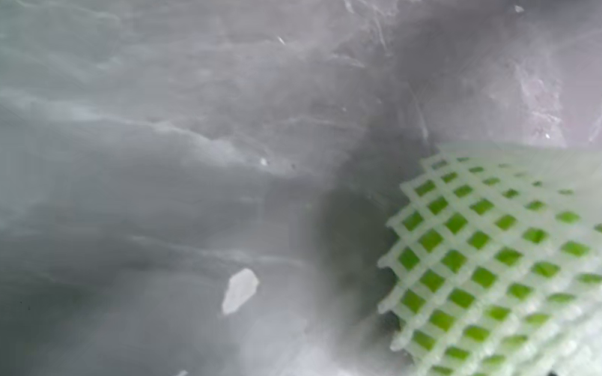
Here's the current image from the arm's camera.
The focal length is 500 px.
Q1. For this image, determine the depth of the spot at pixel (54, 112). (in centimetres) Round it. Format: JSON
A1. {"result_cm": 15}

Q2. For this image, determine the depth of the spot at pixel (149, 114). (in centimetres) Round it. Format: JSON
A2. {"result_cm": 16}

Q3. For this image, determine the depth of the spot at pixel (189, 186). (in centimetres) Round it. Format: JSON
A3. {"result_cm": 16}

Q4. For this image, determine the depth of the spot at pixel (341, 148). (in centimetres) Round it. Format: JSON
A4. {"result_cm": 18}

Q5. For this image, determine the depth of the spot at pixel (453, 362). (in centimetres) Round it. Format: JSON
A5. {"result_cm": 15}

